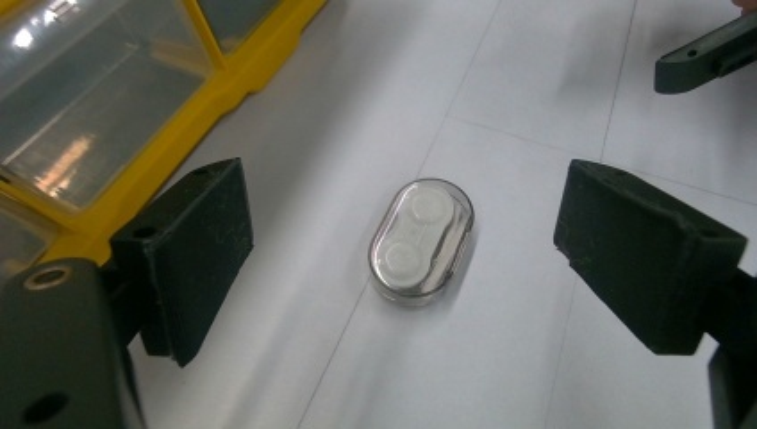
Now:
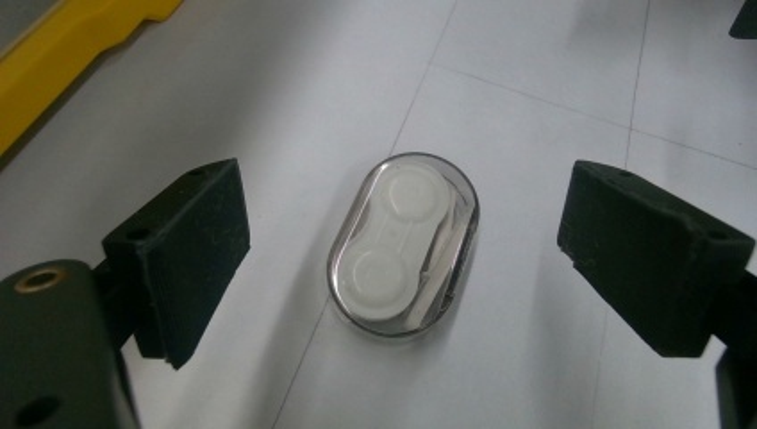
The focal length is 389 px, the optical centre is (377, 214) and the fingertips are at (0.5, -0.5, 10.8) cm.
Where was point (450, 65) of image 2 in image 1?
[462, 117]
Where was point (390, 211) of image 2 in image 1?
[412, 217]
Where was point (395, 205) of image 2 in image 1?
[416, 213]
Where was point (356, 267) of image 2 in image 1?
[388, 253]
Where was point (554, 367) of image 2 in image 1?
[531, 330]
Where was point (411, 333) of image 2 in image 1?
[424, 295]
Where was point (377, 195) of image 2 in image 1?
[404, 207]
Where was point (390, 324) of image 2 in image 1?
[410, 289]
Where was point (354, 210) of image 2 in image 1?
[387, 216]
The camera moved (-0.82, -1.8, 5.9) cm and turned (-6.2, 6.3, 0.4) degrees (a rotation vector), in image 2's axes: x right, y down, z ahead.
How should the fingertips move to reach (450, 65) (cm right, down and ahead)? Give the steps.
Match in image 1: (462, 117)
Lens distortion: small
Corrected for the turn = (462, 117) rotated by (6.2, -6.3, -0.4) degrees = (419, 73)
Disparity in x = 419 - 450 = -31 px
Pixels from centre = 419 - 377 = 42 px
Depth = (focal length * move right - pixels from centre * move ahead) / disparity = (389 * (-0.82) - 42 * 5.9) / (-31) = (-318.98 - 247.8) / (-31) = -566.78 / (-31) = 18.3 cm
Right of the camera = (x - centre x) * depth / focal length = (450 - 377) * 18.3 / 389 = 3.4 cm
Down from the camera = (y - centre y) * depth / focal length = (65 - 214) * 18.3 / 389 = -7.0 cm
Offset = (right, down, depth) - fingertips = (3.4, -7.0, 18.3) - (0.5, -0.5, 10.8) = (2.9, -6.5, 7.5) cm
Is that point where the fingertips would close? no
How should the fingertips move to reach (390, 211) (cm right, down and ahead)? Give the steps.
Match in image 1: (412, 217)
Lens distortion: small
Corrected for the turn = (412, 217) rotated by (6.2, -6.3, -0.4) degrees = (369, 175)
Disparity in y = 175 - 211 = -36 px
Pixels from centre = 175 - 214 = -39 px
Depth = (focal length * move down - pixels from centre * move ahead) / disparity = (389 * (-1.8) - (-39) * 5.9) / (-36) = (-700.2 - (-230.1)) / (-36) = -470.1 / (-36) = 13.1 cm
Right of the camera = (x - centre x) * depth / focal length = (390 - 377) * 13.1 / 389 = 0.4 cm
Down from the camera = (y - centre y) * depth / focal length = (211 - 214) * 13.1 / 389 = -0.1 cm
Offset = (right, down, depth) - fingertips = (0.4, -0.1, 13.1) - (0.5, -0.5, 10.8) = (-0.1, 0.4, 2.3) cm
Is that point where the fingertips would close? no
